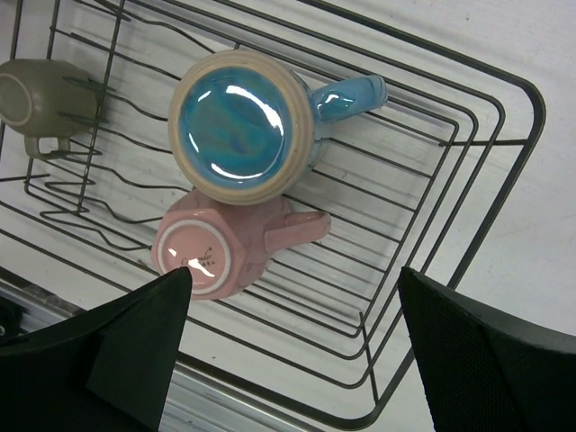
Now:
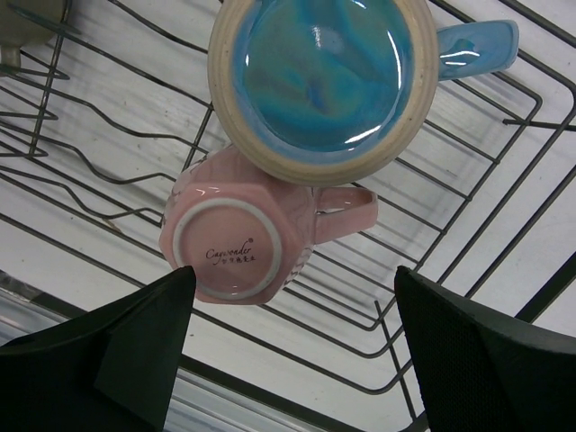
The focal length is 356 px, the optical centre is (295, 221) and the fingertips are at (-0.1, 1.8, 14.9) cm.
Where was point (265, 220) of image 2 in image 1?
[217, 233]
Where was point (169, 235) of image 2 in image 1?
[155, 249]
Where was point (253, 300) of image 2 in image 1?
[217, 293]
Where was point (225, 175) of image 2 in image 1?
[189, 205]
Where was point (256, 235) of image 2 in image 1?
[213, 245]
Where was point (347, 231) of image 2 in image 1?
[297, 242]
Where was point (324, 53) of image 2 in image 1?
[238, 117]
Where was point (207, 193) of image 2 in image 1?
[177, 217]
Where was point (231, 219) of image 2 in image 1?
[195, 234]
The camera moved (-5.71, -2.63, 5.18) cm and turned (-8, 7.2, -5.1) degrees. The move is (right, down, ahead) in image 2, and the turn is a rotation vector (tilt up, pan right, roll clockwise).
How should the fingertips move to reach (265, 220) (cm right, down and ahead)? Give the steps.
Match in image 1: (217, 233)
Lens distortion: small
Without the rotation = (217, 233) rotated by (8, -7.2, 5.1) degrees = (169, 173)
Disparity in x = 169 − 265 = -96 px
Pixels from centre = 169 − 295 = -126 px
Depth = (focal length × move right − pixels from centre × move ahead) ÷ disparity = (356 × (-5.71) − (-126) × 5.18) ÷ (-96) = (-2032.76 − (-652.68)) ÷ (-96) = -1380.08 ÷ (-96) = 14.4 cm
Right of the camera = (x − centre x) × depth ÷ focal length = (265 − 295) × 14.4 ÷ 356 = -1.2 cm
Down from the camera = (y − centre y) × depth ÷ focal length = (220 − 221) × 14.4 ÷ 356 = 0.0 cm
Offset = (right, down, depth) − fingertips = (-1.2, 0.0, 14.4) − (-0.1, 1.8, 14.9) = (-1.1, -1.8, -0.5) cm
Is that point where the fingertips would close? maybe
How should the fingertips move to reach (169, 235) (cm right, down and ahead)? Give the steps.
Match in image 1: (155, 249)
Lens distortion: small
Without the rotation = (155, 249) rotated by (8, -7.2, 5.1) degrees = (100, 184)
Disparity in x = 100 − 169 = -69 px
Pixels from centre = 100 − 295 = -195 px
Depth = (focal length × move right − pixels from centre × move ahead) ÷ disparity = (356 × (-5.71) − (-195) × 5.18) ÷ (-69) = (-2032.76 − (-1010.1)) ÷ (-69) = -1022.66 ÷ (-69) = 14.8 cm
Right of the camera = (x − centre x) × depth ÷ focal length = (169 − 295) × 14.8 ÷ 356 = -5.2 cm
Down from the camera = (y − centre y) × depth ÷ focal length = (235 − 221) × 14.8 ÷ 356 = 0.6 cm
Offset = (right, down, depth) − fingertips = (-5.2, 0.6, 14.8) − (-0.1, 1.8, 14.9) = (-5.1, -1.2, -0.1) cm
Is that point where the fingertips would close? no
